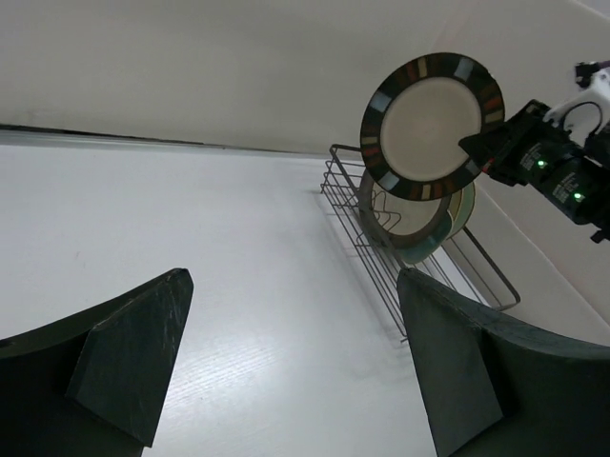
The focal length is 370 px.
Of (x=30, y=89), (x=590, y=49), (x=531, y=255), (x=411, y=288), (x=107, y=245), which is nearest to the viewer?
(x=411, y=288)

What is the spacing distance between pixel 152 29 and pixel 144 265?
0.361m

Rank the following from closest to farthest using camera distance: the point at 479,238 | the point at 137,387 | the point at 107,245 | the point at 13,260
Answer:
the point at 137,387
the point at 13,260
the point at 107,245
the point at 479,238

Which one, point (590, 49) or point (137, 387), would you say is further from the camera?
point (590, 49)

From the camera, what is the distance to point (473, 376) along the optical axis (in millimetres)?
83

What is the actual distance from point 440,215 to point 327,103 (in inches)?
14.96

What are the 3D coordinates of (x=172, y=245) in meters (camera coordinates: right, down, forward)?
(-0.201, 0.016, 0.549)

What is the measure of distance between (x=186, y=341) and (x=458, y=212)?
0.523 metres

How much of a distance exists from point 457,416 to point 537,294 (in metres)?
0.832

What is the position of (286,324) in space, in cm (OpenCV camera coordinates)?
(-3.1, 13.2, 54.7)

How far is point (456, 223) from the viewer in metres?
0.708

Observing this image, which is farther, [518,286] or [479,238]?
[479,238]

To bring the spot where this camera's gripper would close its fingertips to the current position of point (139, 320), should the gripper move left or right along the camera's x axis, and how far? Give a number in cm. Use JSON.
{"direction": "left", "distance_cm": 4.2}

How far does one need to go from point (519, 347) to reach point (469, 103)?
531 mm

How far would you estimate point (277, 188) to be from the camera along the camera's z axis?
759 mm

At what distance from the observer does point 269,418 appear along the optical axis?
0.443 metres

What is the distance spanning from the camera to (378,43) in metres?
0.794

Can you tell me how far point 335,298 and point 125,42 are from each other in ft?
1.700

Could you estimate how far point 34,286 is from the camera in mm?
426

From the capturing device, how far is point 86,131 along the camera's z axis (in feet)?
2.086

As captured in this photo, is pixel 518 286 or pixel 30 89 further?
pixel 518 286

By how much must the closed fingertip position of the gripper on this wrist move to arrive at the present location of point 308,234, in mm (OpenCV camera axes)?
(7, -15, 555)

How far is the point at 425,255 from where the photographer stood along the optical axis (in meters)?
0.704

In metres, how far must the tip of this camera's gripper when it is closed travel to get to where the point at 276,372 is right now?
0.379

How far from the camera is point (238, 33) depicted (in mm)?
634

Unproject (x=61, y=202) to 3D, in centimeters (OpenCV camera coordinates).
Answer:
(-34.4, -4.4, 51.5)

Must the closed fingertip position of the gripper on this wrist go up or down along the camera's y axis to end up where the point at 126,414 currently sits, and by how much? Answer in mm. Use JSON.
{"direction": "down", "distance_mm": 31}
